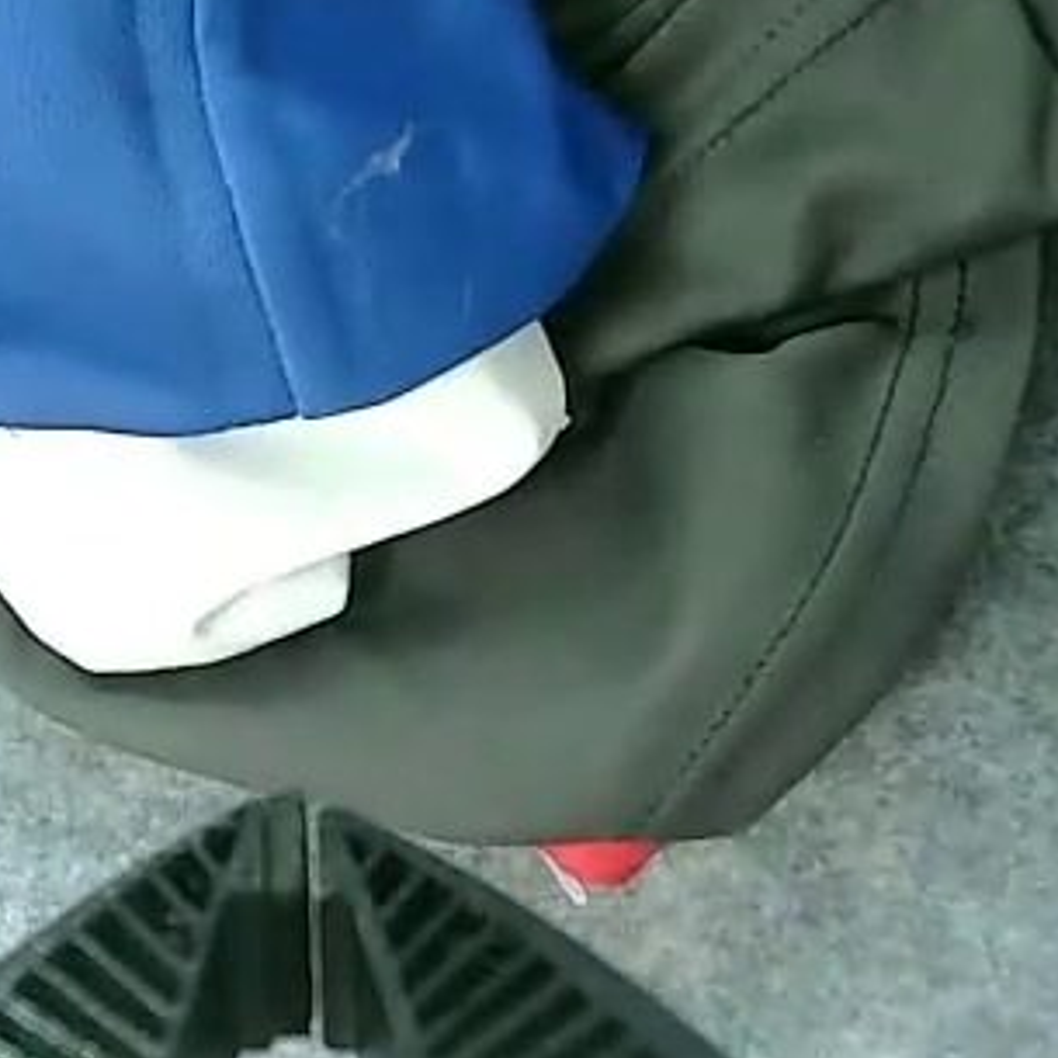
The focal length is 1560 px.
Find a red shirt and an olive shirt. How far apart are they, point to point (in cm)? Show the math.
Red shirt: at (598, 872), depth: about 23.0 cm
Olive shirt: at (820, 327), depth: about 22.3 cm
Gap in the image plane: about 8.5 cm
Depth gap = 23.0 - 22.3 = 0.7 cm
Total distance = sqrt(gap in the image plane^2 + depth gap^2) = sqrt(8.5^2 + 0.7^2) = 8.5 cm
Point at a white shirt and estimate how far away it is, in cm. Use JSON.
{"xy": [199, 529], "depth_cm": 21.5}
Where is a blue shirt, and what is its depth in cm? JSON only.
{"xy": [19, 50], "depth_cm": 17.3}
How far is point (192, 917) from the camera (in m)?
0.12
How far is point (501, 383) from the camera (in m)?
0.21
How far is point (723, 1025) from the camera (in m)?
0.24
